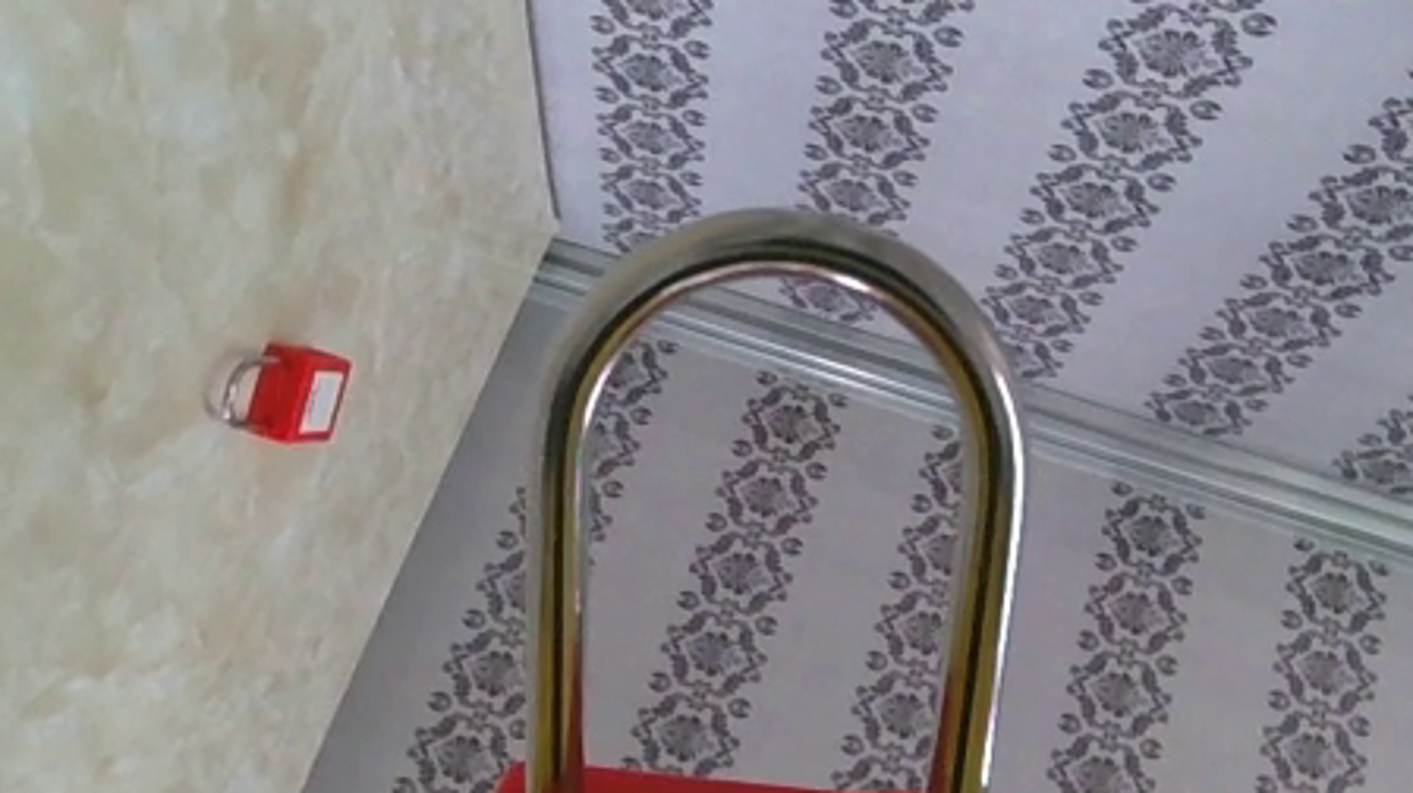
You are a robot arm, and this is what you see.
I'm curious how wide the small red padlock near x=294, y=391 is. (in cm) 4.1
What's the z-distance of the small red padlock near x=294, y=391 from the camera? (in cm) 51.5
